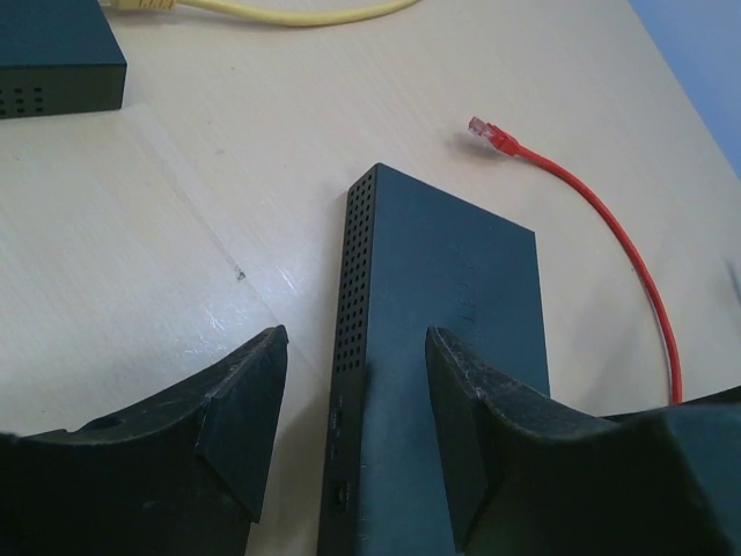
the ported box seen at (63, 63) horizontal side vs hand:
Left.
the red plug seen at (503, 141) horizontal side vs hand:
Right.
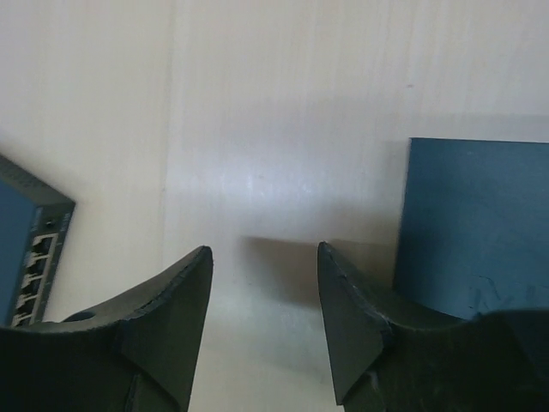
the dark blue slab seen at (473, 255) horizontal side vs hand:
Right.
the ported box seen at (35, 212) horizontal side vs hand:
Left.
